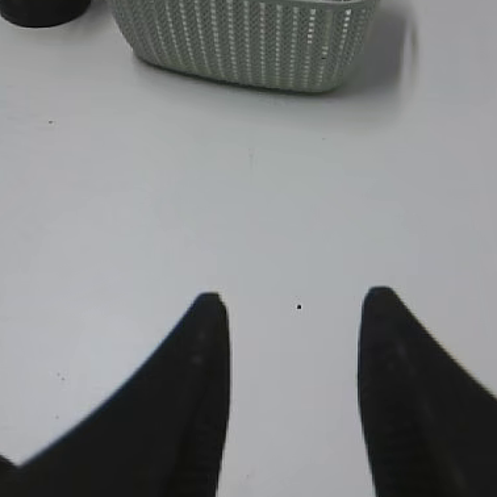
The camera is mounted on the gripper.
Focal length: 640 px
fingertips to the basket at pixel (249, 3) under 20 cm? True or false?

false

